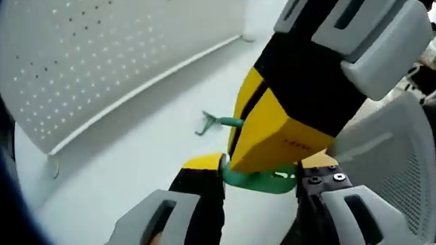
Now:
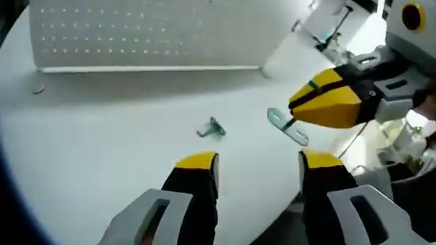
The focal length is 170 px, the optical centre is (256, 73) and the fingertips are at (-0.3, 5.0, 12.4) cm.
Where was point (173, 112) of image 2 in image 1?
[168, 123]
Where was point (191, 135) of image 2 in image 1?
[190, 137]
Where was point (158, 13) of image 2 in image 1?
[119, 38]
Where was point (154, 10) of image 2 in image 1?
[114, 38]
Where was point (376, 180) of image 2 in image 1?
[403, 109]
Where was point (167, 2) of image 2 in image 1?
[121, 24]
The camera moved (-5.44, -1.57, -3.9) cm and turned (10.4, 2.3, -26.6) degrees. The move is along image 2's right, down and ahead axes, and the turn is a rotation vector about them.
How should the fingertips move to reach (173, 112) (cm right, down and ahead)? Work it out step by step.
In image 1: (168, 123)
Lens distortion: too large to triangulate
Estimated depth ~ 28.5 cm
Right of the camera ~ -15.6 cm
Down from the camera ~ 7.5 cm
From the fingertips = (right, down, depth) - fingertips = (-15.6, 7.5, 28.5) - (-0.3, 5.0, 12.4) = (-15.3, 2.5, 16.1) cm
Between the fingers? no
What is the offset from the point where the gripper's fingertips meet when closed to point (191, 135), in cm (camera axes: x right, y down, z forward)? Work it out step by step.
In image 1: (190, 137)
Lens distortion: too large to triangulate
Estimated depth ~ 27.2 cm
Right of the camera ~ -11.5 cm
Down from the camera ~ 11.0 cm
From the fingertips = (right, down, depth) - fingertips = (-11.5, 11.0, 27.2) - (-0.3, 5.0, 12.4) = (-11.2, 6.0, 14.8) cm
Between the fingers? no
